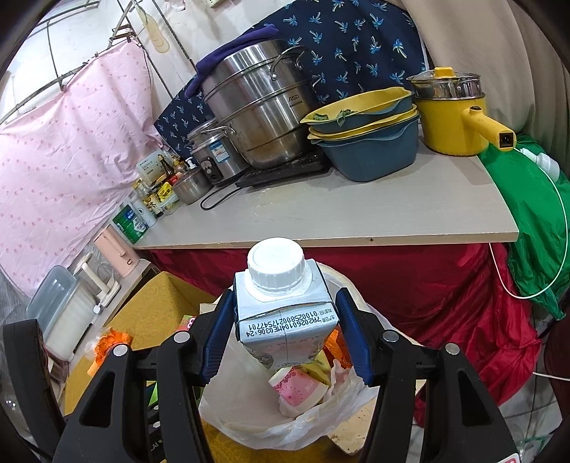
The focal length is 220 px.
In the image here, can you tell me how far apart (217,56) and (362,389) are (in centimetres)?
61.6

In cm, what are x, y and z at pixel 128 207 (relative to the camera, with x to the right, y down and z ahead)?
(-83.0, -16.8, 92.8)

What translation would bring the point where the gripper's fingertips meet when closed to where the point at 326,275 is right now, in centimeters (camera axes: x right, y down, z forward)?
(5.2, 1.1, 15.6)

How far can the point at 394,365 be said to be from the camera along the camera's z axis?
0.058 meters

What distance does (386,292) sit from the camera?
477 millimetres

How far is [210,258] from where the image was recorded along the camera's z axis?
2.555 feet

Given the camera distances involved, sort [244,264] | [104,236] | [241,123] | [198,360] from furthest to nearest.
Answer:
[104,236]
[244,264]
[241,123]
[198,360]

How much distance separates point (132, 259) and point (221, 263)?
0.515 m

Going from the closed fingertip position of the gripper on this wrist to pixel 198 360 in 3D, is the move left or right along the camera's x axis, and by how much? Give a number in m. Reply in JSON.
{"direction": "left", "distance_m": 0.033}

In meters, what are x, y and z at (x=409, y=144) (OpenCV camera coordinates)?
(0.221, -0.171, 0.327)

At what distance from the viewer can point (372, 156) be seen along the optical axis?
33.9cm

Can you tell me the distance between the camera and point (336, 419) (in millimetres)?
152

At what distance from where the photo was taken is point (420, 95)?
0.974 feet

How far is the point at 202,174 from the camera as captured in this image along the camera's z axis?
2.841 feet

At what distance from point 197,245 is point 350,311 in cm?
50.4

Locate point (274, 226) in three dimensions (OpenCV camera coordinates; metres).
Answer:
(-0.024, -0.024, 0.412)

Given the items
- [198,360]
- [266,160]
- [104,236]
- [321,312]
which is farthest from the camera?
[104,236]

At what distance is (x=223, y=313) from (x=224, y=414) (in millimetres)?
196

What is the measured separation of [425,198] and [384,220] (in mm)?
78

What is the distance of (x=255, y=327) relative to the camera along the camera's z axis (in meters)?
0.092

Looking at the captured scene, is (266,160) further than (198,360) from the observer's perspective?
Yes

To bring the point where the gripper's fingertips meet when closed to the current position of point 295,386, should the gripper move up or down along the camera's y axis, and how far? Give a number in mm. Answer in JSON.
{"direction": "down", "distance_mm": 208}

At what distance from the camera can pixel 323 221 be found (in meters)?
0.352

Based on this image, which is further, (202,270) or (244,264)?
(202,270)

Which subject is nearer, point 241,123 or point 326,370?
point 326,370

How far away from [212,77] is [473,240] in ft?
1.921

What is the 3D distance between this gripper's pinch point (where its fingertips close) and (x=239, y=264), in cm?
59.1
